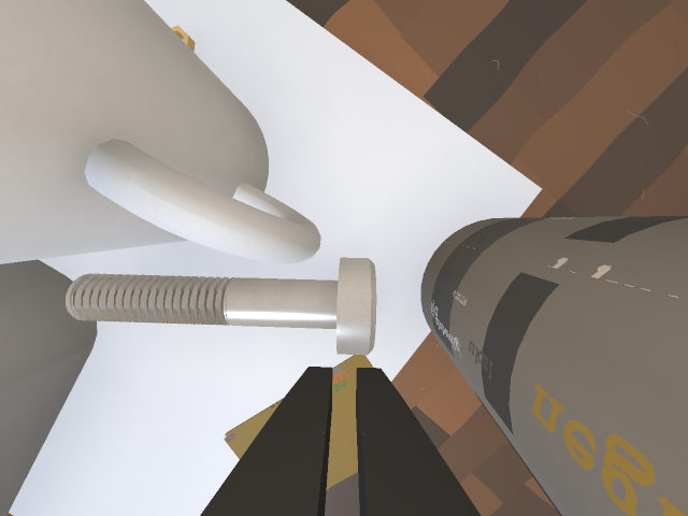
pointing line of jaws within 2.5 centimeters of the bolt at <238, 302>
No
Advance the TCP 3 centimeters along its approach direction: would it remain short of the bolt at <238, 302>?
No
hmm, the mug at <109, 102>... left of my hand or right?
The mug at <109, 102> lies to the gripper's left.
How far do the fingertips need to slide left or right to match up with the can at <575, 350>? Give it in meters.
The lateral offset of the can at <575, 350> from the gripper fingertips is 0.035 meters to the right.
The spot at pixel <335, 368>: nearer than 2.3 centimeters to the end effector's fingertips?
No
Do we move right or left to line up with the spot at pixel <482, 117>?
Relative to the end effector, the spot at pixel <482, 117> falls on the right.
